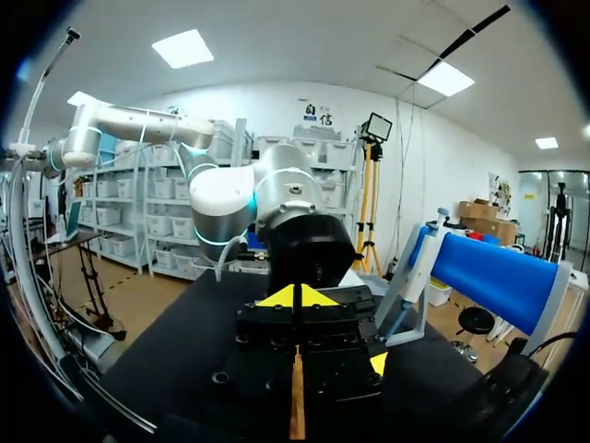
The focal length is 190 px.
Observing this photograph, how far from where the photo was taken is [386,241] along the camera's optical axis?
2441 millimetres

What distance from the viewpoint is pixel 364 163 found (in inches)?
74.53

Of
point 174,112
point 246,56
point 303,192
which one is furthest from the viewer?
point 174,112

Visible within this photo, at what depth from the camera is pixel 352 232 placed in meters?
1.863

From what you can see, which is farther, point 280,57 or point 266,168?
point 280,57

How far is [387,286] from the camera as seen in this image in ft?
1.792

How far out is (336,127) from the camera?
7.444ft

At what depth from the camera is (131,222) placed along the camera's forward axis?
218.5cm

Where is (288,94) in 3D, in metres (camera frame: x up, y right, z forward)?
(1.592, -0.142, 2.206)

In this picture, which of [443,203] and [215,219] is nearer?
[215,219]

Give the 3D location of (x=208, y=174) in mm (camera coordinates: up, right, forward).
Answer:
(62, -137, 269)

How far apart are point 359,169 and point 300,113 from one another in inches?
43.52

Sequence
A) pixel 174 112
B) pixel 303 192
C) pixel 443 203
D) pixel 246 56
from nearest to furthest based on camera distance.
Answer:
pixel 303 192 → pixel 246 56 → pixel 174 112 → pixel 443 203

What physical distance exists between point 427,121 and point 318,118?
5.871 feet

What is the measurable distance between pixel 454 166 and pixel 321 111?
2336 mm

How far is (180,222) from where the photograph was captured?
1.801 metres

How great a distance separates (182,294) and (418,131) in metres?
3.193

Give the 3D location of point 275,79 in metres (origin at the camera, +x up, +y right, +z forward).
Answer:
(1.835, -0.320, 2.155)

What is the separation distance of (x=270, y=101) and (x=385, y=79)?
153.9 centimetres

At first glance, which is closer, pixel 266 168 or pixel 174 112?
pixel 266 168

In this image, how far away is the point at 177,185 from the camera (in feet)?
5.931

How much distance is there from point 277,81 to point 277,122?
2.131 ft

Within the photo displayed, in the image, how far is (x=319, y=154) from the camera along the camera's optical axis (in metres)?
1.849
